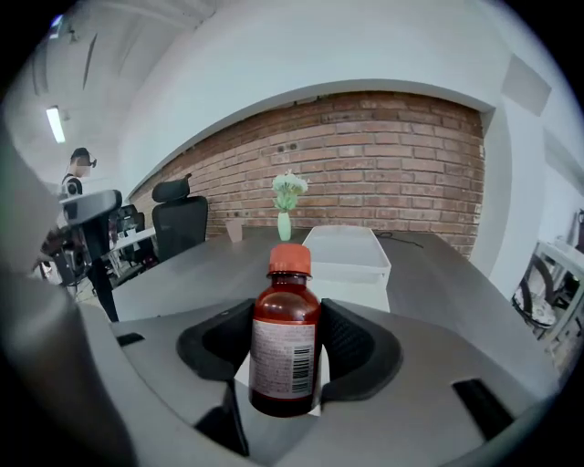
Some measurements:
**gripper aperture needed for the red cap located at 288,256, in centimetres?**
1.8 centimetres.

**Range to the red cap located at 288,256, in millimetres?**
89 millimetres.

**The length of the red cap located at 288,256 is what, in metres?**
0.027 metres.

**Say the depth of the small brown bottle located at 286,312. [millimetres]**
72 millimetres.

